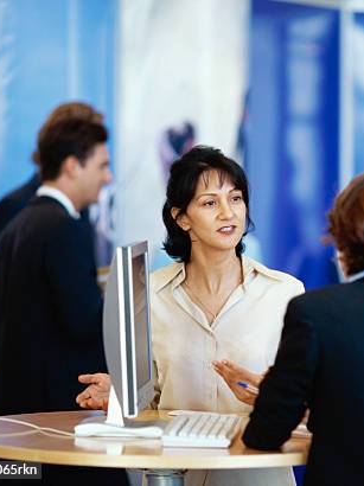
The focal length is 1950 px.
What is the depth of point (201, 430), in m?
4.754
